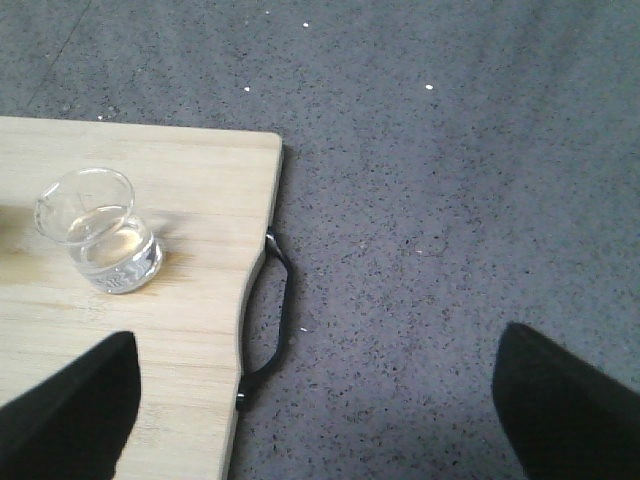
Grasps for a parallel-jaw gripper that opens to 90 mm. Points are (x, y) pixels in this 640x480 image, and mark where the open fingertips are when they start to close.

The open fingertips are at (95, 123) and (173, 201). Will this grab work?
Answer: No

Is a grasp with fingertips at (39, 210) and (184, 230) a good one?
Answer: Yes

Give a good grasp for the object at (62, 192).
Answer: [[42, 270], [162, 201]]

